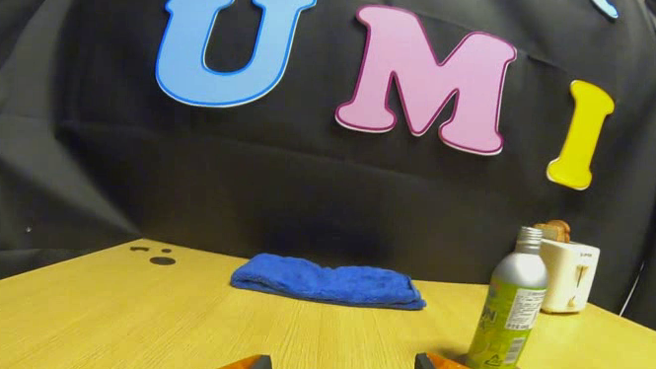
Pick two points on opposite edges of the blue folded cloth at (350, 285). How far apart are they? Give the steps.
True span ≈ 31.3 cm
Opposite edges: (235, 271), (420, 294)
Span in the image = √((420 - 235)² + (294 - 271)²) = 186 px
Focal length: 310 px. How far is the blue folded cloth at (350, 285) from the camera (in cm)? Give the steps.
Depth = focal length × true span / span in the image = 310 × 31.3 / 186 = 52.2 cm
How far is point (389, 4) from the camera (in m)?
0.540
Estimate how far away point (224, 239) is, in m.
0.636
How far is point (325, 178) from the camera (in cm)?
60.5
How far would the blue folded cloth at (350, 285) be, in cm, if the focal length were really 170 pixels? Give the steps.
Depth = focal length × true span / span in the image = 170 × 31.3 / 186 = 28.6 cm
